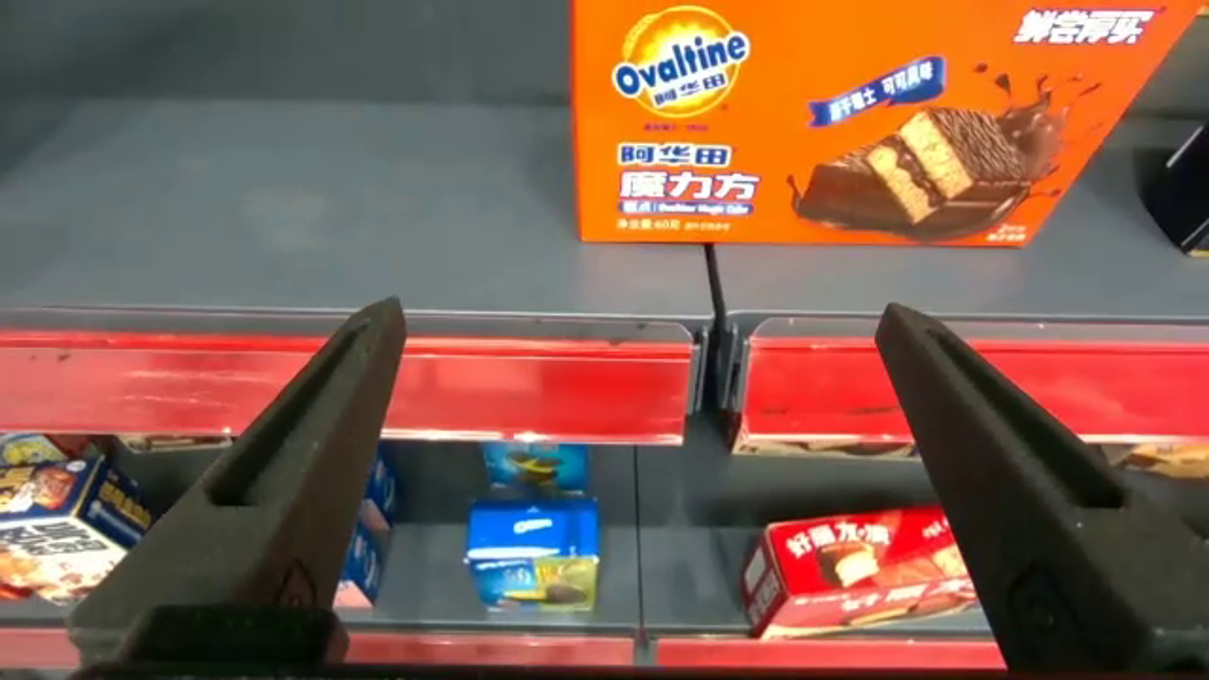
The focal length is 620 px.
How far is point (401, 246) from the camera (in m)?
0.242
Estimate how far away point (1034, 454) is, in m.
0.087
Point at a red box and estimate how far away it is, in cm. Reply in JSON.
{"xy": [860, 565], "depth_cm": 47.4}
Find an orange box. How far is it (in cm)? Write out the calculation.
Location: (852, 123)
Endpoints: (573, 123), (1117, 123)
Apparent span = 1117 - 573 = 544 px
Actual span ≈ 17.5 cm
Distance from the camera = focal length * actual span / apparent span = 620 * 17.5 / 544 = 19.9 cm
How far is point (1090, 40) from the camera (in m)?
0.177
